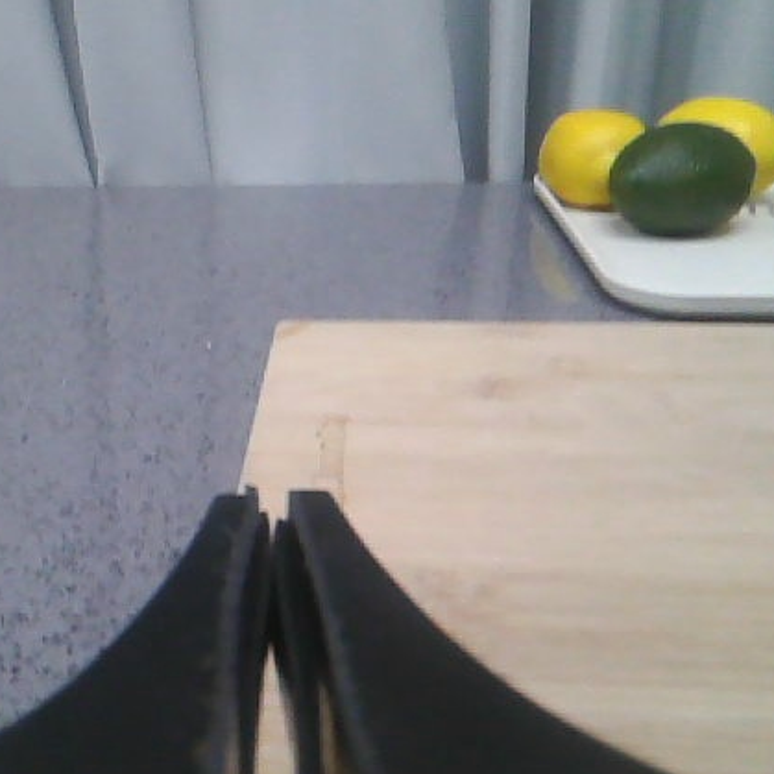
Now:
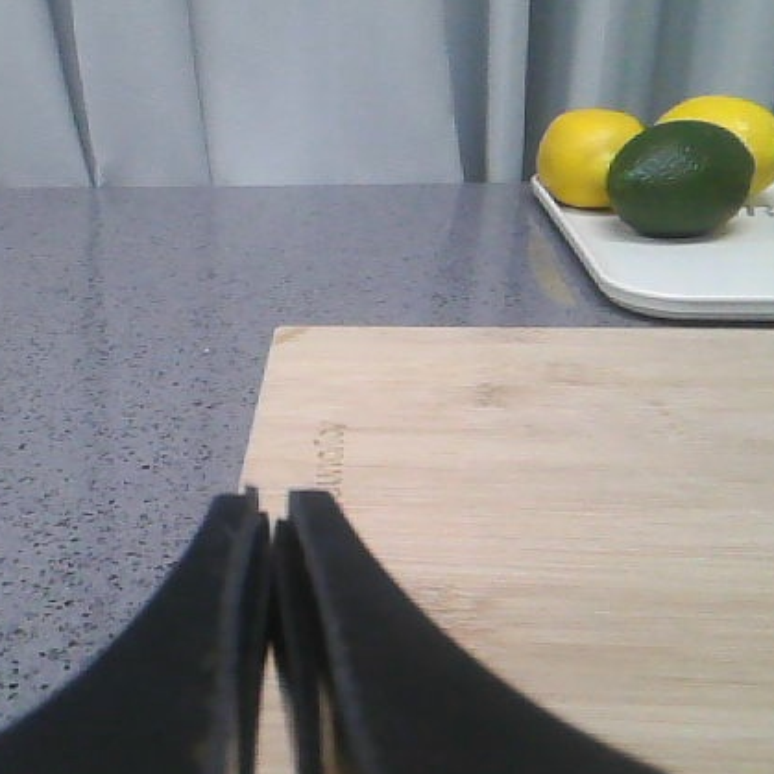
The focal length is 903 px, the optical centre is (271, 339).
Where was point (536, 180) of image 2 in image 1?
[538, 179]
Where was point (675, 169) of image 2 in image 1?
[676, 169]
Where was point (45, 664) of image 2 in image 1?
[47, 648]
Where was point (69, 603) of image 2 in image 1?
[71, 588]
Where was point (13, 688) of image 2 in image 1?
[15, 671]
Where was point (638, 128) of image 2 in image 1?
[639, 128]
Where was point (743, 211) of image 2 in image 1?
[745, 210]
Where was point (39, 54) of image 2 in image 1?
[42, 54]
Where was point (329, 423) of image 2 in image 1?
[331, 416]
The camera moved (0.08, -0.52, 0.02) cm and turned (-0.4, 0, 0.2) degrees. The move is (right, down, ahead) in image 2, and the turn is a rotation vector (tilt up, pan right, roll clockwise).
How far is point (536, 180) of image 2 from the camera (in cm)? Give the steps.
Match in image 1: (538, 179)
Lens distortion: small
With the camera's turn undone = (538, 179) rotated by (0.4, 0, -0.2) degrees = (538, 172)
Disparity in y = 172 − 180 = -8 px, too small to triangulate
Depth by eye ≈ 61.4 cm
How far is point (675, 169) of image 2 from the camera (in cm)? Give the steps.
Match in image 1: (676, 169)
Lens distortion: small
With the camera's turn undone = (676, 169) rotated by (0.4, 0, -0.2) degrees = (676, 161)
Disparity in y = 161 − 169 = -8 px, too small to triangulate
Depth by eye ≈ 49.0 cm
